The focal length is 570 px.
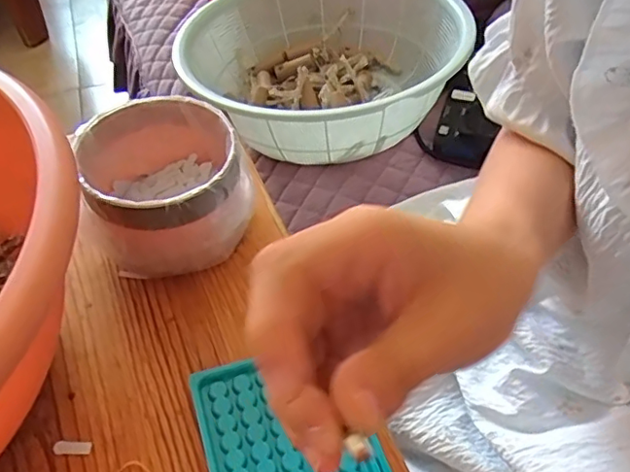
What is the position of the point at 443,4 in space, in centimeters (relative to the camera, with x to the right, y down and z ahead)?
(14.8, -26.7, 65.6)

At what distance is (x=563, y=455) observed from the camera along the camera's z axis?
0.30 m

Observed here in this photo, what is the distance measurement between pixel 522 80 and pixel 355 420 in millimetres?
235

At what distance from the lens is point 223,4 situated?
706 millimetres

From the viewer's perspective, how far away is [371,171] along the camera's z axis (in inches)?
24.76

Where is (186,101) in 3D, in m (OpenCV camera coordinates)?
(-0.100, -0.105, 0.442)

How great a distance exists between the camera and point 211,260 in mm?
432

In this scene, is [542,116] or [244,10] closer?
[542,116]

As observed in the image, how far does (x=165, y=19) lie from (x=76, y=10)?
104.7 centimetres

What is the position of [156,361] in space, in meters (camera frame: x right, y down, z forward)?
(-0.109, 0.086, 0.390)

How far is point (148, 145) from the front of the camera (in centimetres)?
45.7

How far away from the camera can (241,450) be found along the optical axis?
1.125 feet

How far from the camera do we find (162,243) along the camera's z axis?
400mm

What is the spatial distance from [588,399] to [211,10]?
59.2cm

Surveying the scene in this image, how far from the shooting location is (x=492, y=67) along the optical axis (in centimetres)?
34.1

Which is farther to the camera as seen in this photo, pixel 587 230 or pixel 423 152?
pixel 423 152

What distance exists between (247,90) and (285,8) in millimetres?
126

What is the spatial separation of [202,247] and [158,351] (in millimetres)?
78

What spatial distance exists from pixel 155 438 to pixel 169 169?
21.8 cm

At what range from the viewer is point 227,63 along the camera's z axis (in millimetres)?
723

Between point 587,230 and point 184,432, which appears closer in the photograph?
point 587,230

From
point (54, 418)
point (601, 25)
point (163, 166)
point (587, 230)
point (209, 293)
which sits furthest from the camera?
point (163, 166)

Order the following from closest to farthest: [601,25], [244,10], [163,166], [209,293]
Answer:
[601,25], [209,293], [163,166], [244,10]
